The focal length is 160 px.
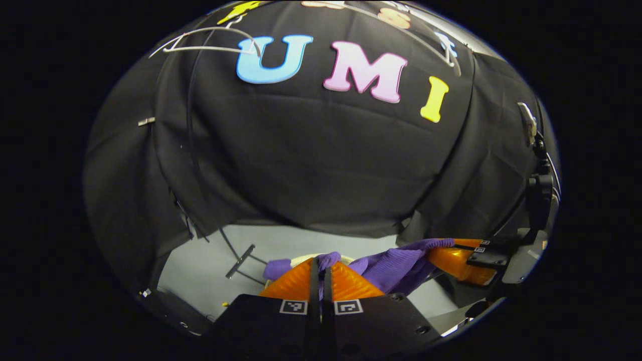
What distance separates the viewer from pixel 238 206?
0.829 metres

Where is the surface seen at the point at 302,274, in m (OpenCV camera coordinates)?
(-0.014, 0.080, 0.104)

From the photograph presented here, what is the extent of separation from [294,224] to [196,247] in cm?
69.6

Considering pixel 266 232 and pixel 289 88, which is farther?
pixel 266 232

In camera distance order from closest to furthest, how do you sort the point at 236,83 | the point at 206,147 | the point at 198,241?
the point at 236,83
the point at 206,147
the point at 198,241

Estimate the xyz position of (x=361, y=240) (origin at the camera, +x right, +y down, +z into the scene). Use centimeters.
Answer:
(28.0, 45.2, 102.2)

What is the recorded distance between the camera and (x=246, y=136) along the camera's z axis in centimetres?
59.4

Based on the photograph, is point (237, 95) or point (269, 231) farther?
point (269, 231)

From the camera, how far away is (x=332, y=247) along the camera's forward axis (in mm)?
944

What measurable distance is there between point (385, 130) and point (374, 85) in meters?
0.225

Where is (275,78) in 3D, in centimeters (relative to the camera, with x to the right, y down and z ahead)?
(-16.9, -44.3, 46.0)

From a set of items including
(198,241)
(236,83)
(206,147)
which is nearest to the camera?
(236,83)

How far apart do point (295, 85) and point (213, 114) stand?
370 mm

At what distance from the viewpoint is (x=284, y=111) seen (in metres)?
0.553

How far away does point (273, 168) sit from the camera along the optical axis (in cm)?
70.1

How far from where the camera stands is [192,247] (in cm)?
68.8

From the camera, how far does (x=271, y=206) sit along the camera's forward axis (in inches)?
33.36

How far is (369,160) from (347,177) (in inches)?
5.39

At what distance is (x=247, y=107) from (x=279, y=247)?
86.1 cm

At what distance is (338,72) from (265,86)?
28.3 cm

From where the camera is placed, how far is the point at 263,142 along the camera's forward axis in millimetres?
621

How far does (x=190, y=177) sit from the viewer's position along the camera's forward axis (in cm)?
66.3

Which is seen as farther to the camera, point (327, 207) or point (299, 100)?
point (327, 207)
